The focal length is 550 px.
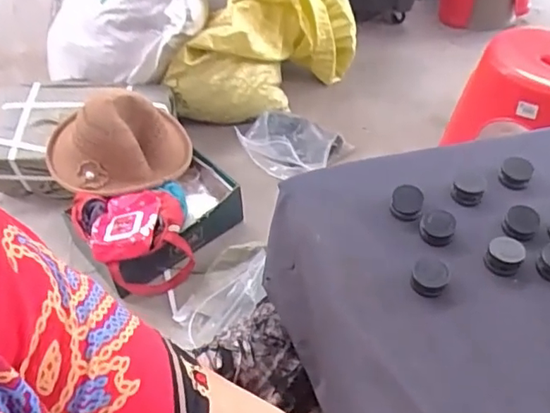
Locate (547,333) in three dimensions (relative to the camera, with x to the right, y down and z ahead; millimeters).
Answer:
(235, 110, 457)

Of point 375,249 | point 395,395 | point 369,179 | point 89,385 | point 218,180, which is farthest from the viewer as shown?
point 218,180

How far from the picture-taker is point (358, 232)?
0.53 metres

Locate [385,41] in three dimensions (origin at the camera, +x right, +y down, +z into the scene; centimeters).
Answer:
(34.6, -51.7, 170.9)

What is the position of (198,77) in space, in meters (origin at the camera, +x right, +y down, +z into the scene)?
(-0.181, -0.307, 1.319)

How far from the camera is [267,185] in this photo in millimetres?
1222

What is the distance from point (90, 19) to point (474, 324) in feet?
3.84

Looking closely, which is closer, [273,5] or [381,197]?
[381,197]

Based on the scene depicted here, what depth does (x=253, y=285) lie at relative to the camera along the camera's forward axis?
32.51 inches

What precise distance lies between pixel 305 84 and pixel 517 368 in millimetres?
1276

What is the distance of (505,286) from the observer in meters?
0.49

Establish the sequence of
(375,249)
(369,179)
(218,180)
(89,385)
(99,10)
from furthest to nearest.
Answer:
(99,10)
(218,180)
(369,179)
(375,249)
(89,385)

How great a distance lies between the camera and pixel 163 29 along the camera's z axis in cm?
120.7

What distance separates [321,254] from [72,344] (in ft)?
1.00

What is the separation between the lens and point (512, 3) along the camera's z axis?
1.88 m

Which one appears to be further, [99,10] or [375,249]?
[99,10]

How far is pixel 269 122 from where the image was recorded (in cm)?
132.4

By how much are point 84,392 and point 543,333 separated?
14.97 inches

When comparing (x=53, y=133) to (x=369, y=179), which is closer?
(x=369, y=179)

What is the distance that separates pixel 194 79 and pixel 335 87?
1.484 feet

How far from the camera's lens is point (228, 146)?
128.5cm

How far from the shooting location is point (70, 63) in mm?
1321

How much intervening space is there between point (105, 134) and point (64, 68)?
1.218ft
